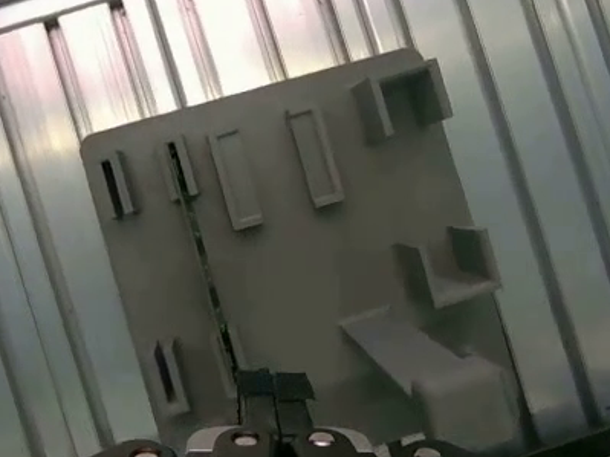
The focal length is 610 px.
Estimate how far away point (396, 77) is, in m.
0.319
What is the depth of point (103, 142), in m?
0.347
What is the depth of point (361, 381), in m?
0.346
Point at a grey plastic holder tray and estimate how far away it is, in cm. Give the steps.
Location: (352, 268)
Edges: (132, 334), (486, 237)
Span in pixels = sqrt((486 - 132)^2 + (334 - 237)^2) = 367 px
Physical span: about 19.9 cm
Distance = focal length * physical span / span in pixels = 610 * 19.9 / 367 = 33.1 cm
